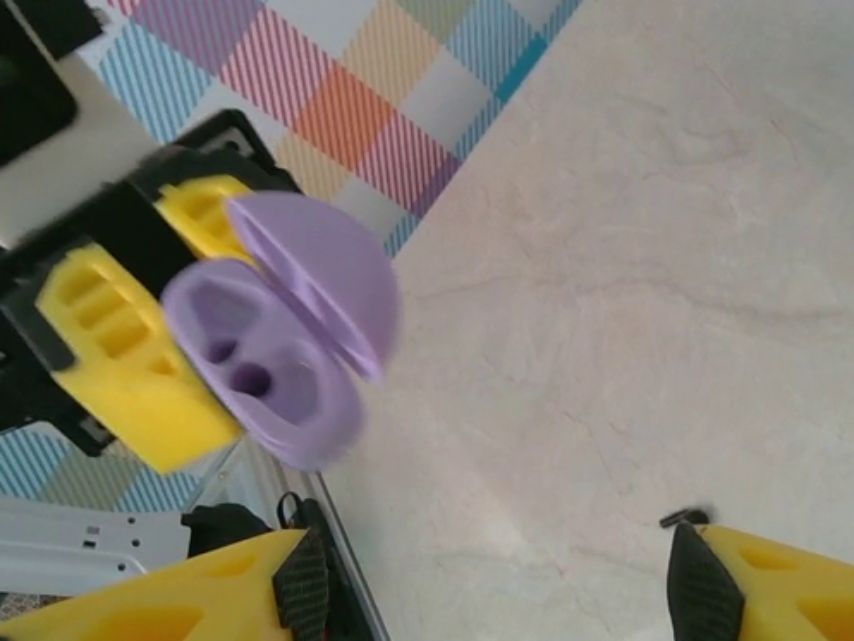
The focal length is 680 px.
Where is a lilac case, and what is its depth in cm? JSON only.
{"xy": [270, 332], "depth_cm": 12.7}
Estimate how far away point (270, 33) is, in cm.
66.8
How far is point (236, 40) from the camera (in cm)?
65.6
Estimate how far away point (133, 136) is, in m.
0.200
